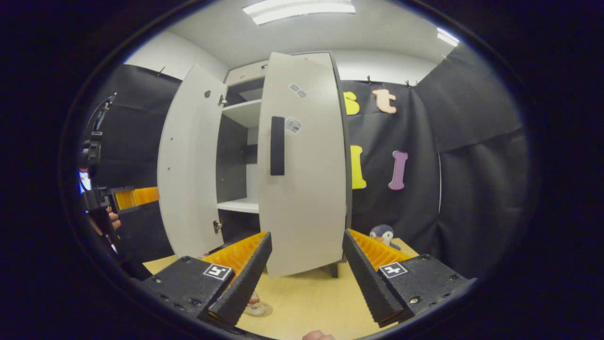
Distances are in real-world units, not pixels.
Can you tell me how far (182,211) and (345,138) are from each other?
583 millimetres

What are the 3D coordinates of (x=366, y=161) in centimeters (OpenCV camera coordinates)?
(40.0, -8.5, 87.6)

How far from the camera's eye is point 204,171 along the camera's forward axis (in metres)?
0.481

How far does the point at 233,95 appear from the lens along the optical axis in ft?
1.941

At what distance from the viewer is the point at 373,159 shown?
34.22 inches

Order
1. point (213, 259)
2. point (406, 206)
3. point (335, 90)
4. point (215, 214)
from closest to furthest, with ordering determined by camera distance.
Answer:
1. point (213, 259)
2. point (335, 90)
3. point (215, 214)
4. point (406, 206)

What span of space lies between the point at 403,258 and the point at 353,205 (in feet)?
2.879

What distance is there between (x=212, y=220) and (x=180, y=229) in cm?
16.9

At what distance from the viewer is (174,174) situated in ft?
1.111

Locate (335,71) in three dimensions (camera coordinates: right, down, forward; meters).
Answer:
(0.128, -0.448, 0.447)

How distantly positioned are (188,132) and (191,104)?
115 mm

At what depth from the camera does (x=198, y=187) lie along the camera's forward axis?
450 millimetres

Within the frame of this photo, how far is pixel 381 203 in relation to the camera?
0.867 metres

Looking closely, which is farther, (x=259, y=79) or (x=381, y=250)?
(x=259, y=79)

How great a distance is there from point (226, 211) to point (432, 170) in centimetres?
127.7

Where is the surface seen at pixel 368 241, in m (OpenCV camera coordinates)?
(0.058, 0.068, 0.113)

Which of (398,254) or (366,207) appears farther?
(366,207)

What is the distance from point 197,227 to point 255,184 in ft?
1.409

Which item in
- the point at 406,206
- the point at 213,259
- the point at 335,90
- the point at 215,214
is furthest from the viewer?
the point at 406,206

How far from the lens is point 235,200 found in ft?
2.238

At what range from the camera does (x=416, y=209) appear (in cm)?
79.9

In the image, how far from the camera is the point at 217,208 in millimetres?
553
